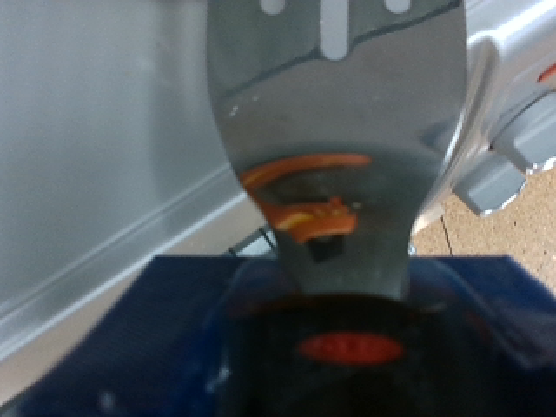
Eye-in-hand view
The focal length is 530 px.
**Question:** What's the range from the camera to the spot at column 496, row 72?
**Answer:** ~18 centimeters.

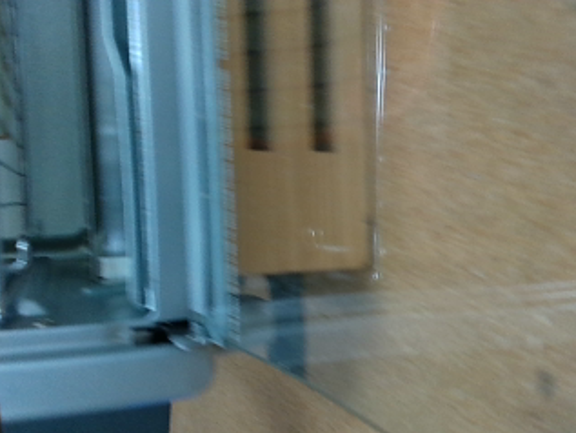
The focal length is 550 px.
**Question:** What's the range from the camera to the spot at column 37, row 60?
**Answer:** ~37 centimeters.

